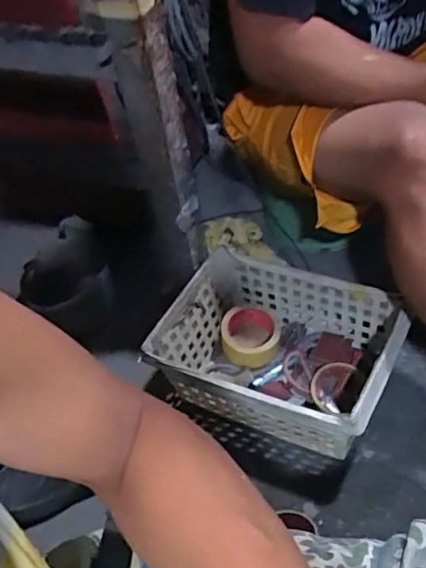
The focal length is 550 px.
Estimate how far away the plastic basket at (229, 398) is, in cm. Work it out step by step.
Opposite edges: (170, 305), (385, 388)
Physical size ≈ 35.1 cm
Size in the image = sqrt((385 - 170)^2 + (388 - 305)^2) = 230 px
Depth = focal length * physical size / size in the image = 550 * 35.1 / 230 = 83.9 cm
